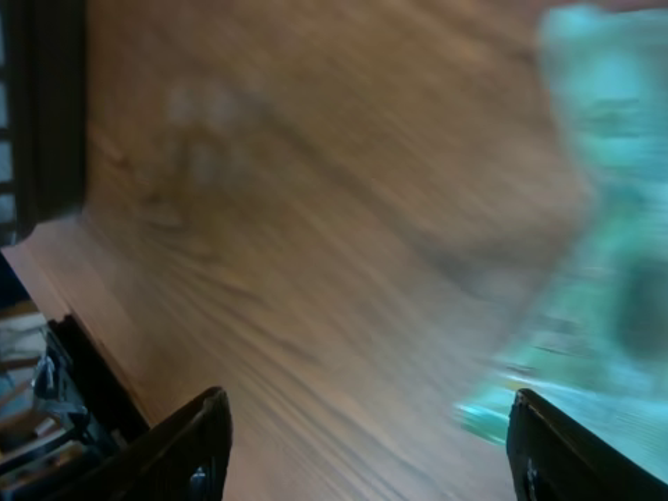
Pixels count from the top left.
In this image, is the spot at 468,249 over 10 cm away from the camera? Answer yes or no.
Yes
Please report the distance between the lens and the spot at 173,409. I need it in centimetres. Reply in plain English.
34.2 cm, roughly.
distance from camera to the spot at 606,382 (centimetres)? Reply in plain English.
13.6 cm, roughly.
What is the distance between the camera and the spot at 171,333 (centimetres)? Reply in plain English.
Somewhere near 31.7 cm.
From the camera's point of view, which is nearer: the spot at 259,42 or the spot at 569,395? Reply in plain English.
The nearer one is the spot at 569,395.
